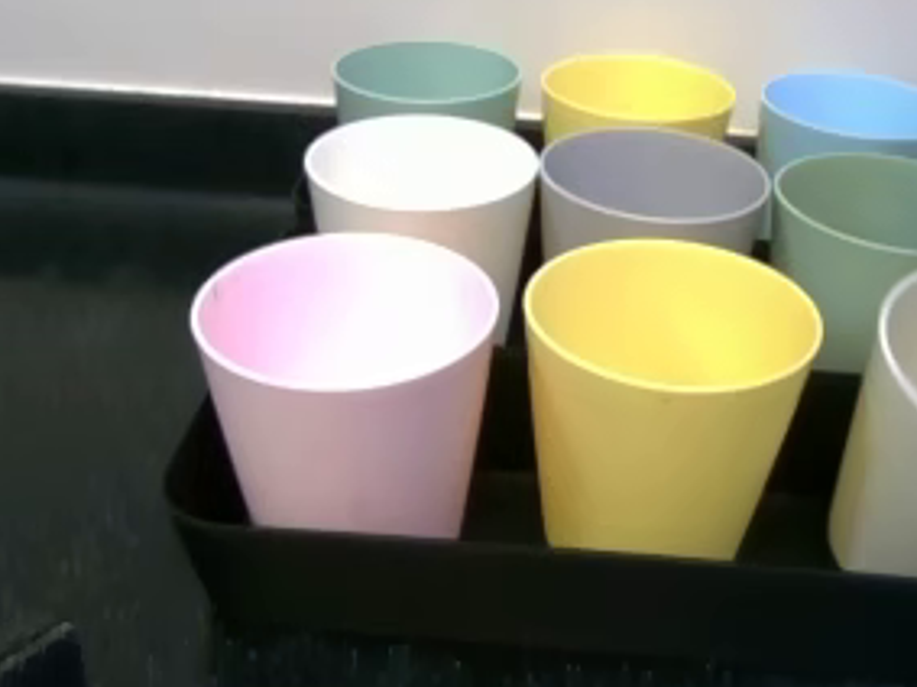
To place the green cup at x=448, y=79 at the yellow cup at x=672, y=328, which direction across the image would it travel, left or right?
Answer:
Right.
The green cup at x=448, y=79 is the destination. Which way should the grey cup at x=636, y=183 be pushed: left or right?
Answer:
Left.
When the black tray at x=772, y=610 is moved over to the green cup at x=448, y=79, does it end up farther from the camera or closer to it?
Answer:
Farther.
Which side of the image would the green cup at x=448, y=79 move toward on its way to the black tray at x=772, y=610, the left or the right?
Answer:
Right.
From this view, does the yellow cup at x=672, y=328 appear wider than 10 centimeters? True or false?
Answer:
False.
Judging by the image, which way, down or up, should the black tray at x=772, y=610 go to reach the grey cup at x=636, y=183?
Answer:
Up.
